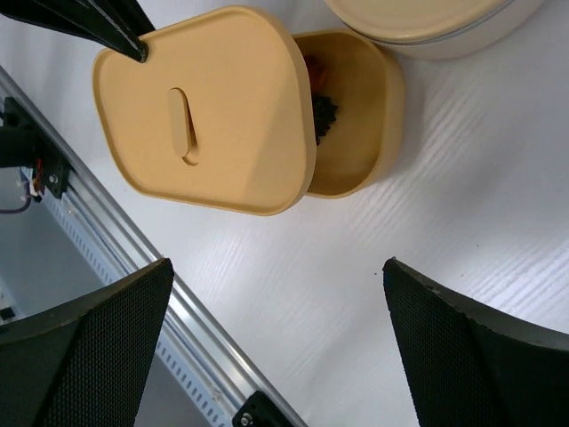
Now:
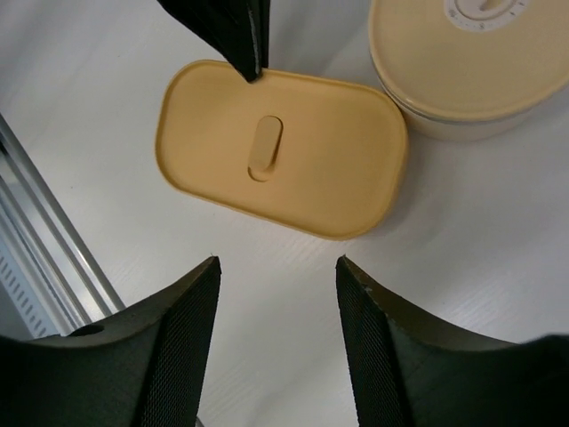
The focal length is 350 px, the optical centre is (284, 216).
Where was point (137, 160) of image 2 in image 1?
hidden
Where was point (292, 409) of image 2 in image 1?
[344, 365]
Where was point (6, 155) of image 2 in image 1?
[75, 172]
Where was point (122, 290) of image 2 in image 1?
[182, 273]
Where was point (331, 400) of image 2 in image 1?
[377, 355]
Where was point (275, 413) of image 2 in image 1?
[329, 369]
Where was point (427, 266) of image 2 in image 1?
[451, 206]
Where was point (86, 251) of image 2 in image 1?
[149, 243]
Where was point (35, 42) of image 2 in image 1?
[68, 68]
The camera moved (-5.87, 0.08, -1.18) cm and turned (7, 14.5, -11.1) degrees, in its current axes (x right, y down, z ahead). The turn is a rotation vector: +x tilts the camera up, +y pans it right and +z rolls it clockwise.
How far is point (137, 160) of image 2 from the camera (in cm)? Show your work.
In image 1: hidden, so can't triangulate
Depth by eye ≈ 35.4 cm
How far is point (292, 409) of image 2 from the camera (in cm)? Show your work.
In image 1: (344, 365)
Lens distortion: small
Corrected for the turn = (344, 365) rotated by (-7, -14.5, 11.1) degrees = (220, 419)
Shift in x = 220 - 292 = -72 px
Pixels from centre = 220 - 284 = -64 px
Depth = (focal length * move right - pixels from centre * move ahead) / shift = (350 * (-5.87) - (-64) * (-1.18)) / (-72) = (-2054.5 - 75.52) / (-72) = -2130.02 / (-72) = 29.6 cm
